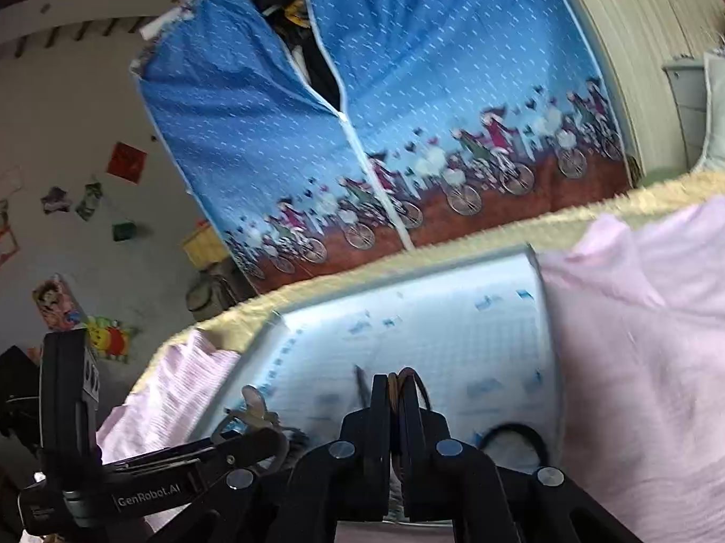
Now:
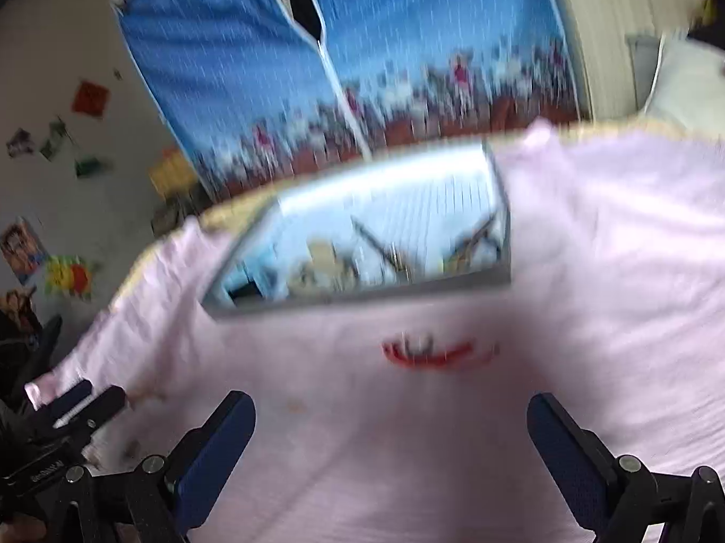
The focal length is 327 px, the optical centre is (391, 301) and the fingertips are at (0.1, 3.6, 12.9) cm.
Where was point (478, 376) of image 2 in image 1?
out of view
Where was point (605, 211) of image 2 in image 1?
[709, 381]
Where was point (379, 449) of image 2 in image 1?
out of view
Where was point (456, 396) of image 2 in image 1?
out of view
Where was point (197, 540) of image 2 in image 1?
out of view
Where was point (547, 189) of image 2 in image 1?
[622, 339]
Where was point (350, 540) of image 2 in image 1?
out of view
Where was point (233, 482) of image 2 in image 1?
out of view
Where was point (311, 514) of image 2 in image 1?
out of view
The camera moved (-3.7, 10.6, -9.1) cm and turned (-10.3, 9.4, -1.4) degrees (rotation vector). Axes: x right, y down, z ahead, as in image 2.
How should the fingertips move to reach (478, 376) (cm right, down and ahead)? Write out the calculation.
Match in image 1: out of view, so can't triangulate
Estimated depth ≈ 19.5 cm
Right of the camera ≈ 5.5 cm
Down from the camera ≈ 4.6 cm
From the fingertips = (right, down, depth) − fingertips = (5.5, 4.6, 19.5) − (0.1, 3.6, 12.9) = (5.4, 1.0, 6.6) cm
Between the fingers? no
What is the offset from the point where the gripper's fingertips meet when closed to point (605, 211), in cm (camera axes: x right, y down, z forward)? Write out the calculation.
Match in image 1: (709, 381)
Lens distortion: too large to triangulate
Estimated depth ≈ 23.2 cm
Right of the camera ≈ 18.8 cm
Down from the camera ≈ -7.9 cm
From the fingertips = (right, down, depth) − fingertips = (18.8, -7.9, 23.2) − (0.1, 3.6, 12.9) = (18.7, -11.5, 10.3) cm
Between the fingers? no
